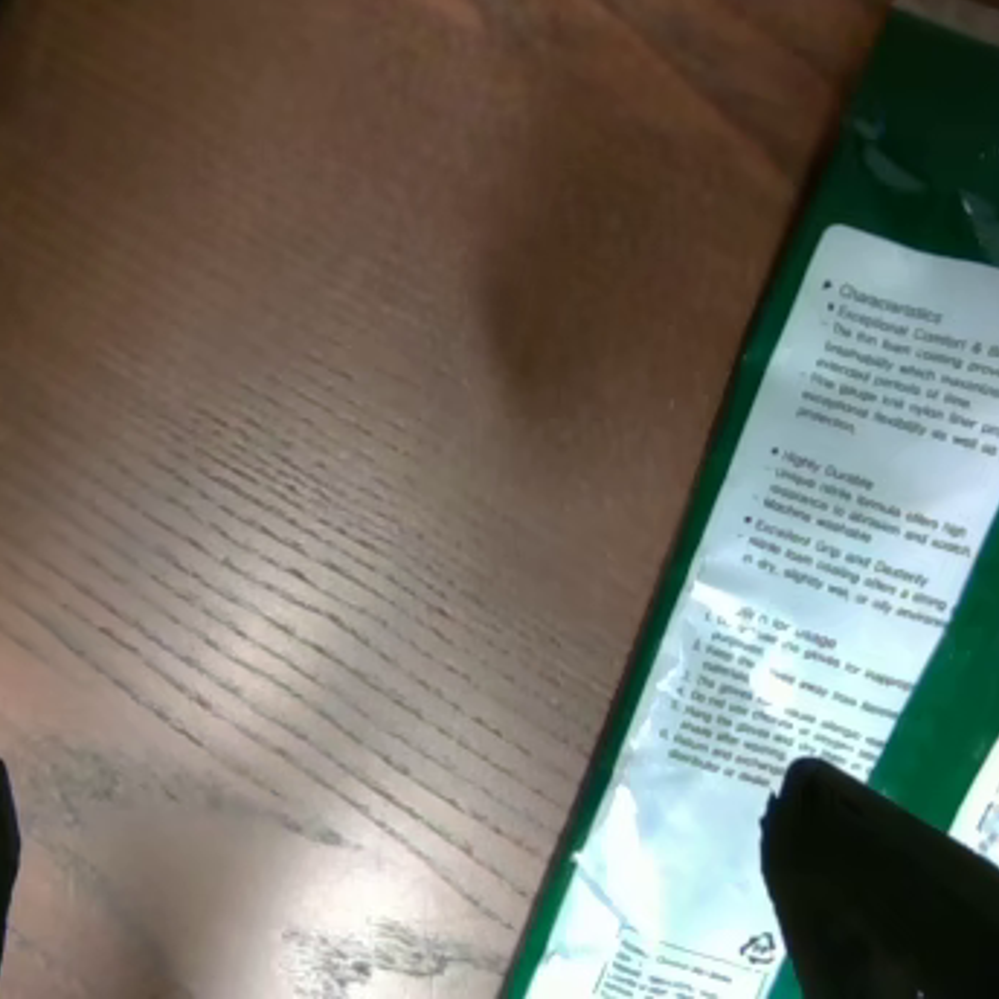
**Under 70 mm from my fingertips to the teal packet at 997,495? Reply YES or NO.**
NO

